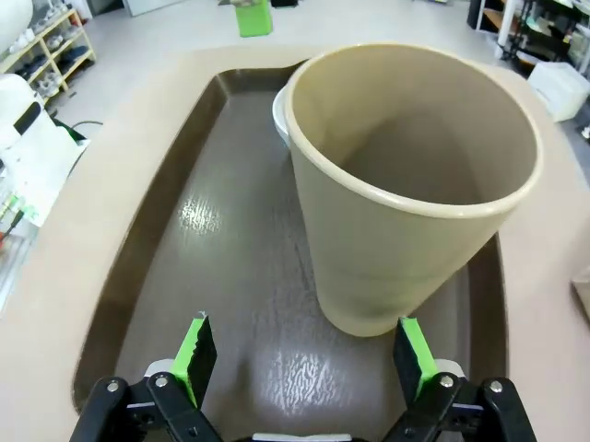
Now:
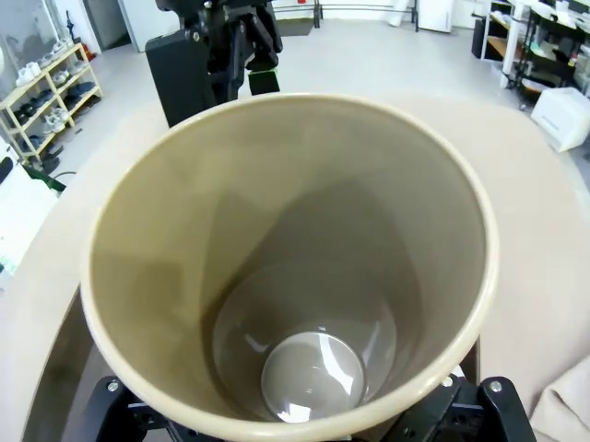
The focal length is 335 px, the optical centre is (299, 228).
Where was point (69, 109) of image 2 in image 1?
[63, 73]
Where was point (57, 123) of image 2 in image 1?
[51, 88]
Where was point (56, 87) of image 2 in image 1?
[50, 51]
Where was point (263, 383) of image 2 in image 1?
hidden
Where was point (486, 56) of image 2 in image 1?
[481, 27]
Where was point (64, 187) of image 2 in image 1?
[81, 136]
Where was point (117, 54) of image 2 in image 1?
[109, 19]
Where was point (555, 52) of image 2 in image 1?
[550, 28]
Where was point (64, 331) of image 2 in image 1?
[129, 245]
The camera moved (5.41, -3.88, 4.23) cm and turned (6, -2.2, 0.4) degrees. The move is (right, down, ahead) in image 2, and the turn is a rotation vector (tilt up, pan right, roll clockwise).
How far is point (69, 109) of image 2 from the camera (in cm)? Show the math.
Match in image 1: (63, 73)
Lens distortion: too large to triangulate
Estimated depth ≈ 230.5 cm
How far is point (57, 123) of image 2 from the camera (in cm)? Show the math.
Match in image 1: (51, 88)
Lens distortion: too large to triangulate
Estimated depth ≈ 214.7 cm
